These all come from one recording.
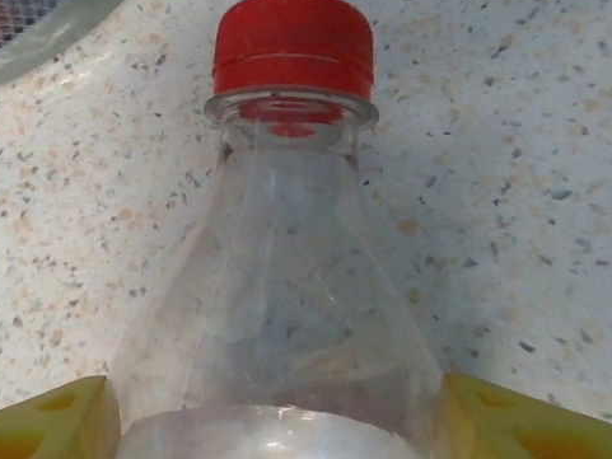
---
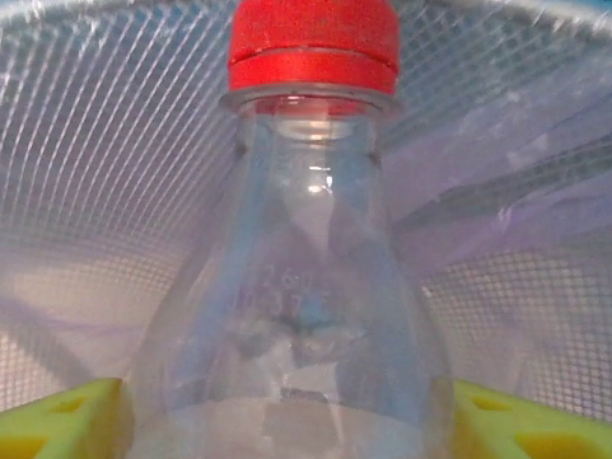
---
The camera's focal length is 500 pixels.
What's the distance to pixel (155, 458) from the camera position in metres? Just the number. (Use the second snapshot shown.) 0.069
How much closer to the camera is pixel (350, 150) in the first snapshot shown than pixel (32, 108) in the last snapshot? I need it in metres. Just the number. 0.025
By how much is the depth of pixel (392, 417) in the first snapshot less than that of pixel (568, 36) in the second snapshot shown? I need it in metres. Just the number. 0.037
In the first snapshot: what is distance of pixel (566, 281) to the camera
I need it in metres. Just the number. 0.120
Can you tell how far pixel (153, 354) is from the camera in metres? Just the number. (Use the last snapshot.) 0.076
